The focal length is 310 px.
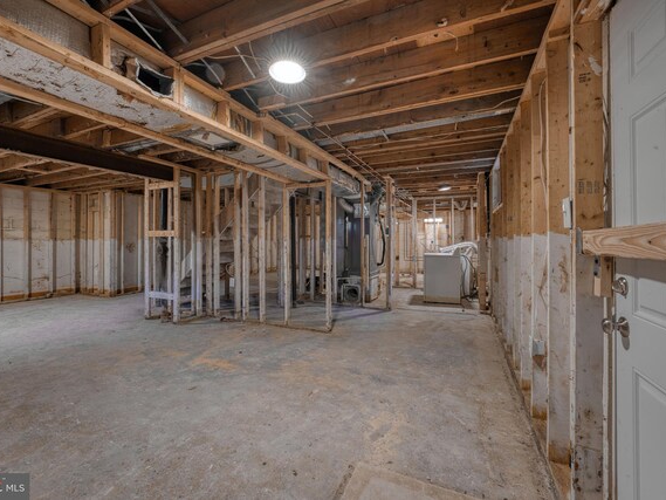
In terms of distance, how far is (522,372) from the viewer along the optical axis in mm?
2416

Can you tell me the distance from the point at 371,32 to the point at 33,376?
3.77m

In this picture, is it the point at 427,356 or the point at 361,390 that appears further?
the point at 427,356

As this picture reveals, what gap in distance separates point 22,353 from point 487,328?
5.43m

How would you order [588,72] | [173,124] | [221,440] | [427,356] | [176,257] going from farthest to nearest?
1. [176,257]
2. [427,356]
3. [173,124]
4. [221,440]
5. [588,72]

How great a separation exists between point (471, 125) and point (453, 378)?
8.32 ft

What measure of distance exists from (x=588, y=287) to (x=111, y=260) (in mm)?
7910

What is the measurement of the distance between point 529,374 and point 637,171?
6.24 ft

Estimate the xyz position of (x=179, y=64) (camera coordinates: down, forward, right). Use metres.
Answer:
(-1.21, 1.99, -1.01)

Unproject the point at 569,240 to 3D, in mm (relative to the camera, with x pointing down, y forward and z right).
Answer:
(-47, 1599, 1185)

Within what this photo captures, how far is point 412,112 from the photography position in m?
3.10

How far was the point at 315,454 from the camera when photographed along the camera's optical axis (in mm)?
1690

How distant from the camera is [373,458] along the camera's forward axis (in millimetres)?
1676

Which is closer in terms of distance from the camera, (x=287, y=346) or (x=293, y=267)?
(x=287, y=346)

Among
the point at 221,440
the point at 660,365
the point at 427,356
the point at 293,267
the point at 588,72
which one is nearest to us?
the point at 660,365

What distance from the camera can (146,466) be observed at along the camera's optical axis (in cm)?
157

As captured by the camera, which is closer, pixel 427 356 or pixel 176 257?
pixel 427 356

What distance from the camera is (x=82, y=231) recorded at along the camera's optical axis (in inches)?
273

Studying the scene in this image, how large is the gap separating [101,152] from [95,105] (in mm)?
2073

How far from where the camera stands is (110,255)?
659 centimetres

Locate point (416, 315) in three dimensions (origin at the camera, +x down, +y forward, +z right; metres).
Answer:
(1.05, 5.00, 1.32)

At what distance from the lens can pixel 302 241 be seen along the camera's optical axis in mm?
6326

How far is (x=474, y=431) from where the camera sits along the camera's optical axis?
1.94 m
